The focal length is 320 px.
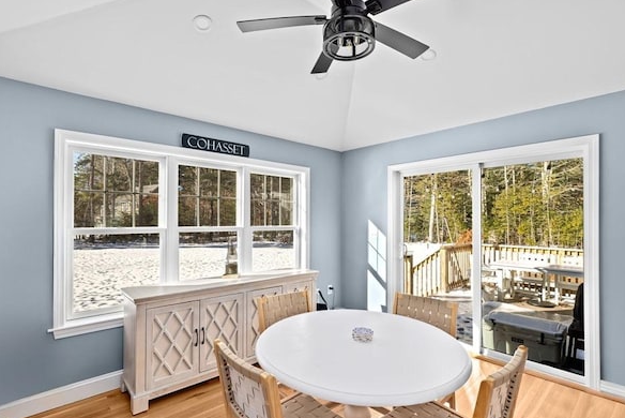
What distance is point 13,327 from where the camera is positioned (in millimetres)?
2219

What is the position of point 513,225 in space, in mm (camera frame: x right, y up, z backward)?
(2050, -173, -3302)

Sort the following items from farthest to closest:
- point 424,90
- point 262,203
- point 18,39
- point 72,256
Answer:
point 262,203 → point 424,90 → point 72,256 → point 18,39

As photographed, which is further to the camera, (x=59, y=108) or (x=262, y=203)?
(x=262, y=203)

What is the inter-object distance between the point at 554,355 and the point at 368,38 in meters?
3.29

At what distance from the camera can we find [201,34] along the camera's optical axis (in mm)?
2463

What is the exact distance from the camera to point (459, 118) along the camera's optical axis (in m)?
3.44

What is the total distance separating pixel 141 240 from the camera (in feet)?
9.58

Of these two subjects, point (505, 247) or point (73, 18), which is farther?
point (505, 247)

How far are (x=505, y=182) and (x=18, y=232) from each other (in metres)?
4.29

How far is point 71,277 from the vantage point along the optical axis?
8.19 ft

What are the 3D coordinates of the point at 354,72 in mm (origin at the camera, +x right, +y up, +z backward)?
(436, 1418, -3360)

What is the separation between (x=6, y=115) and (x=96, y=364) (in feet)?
6.65

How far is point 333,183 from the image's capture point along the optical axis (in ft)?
15.2

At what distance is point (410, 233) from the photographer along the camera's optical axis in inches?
162

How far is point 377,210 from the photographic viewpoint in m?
4.29

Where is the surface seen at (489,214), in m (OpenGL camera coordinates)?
(1.89, -0.07, -3.44)

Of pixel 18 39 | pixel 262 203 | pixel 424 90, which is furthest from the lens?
pixel 262 203

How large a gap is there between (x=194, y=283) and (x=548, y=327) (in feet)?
11.2

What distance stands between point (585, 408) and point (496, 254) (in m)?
1.42

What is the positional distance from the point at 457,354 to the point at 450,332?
63cm

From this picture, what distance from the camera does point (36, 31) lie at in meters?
2.09

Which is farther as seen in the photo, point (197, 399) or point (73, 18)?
point (197, 399)
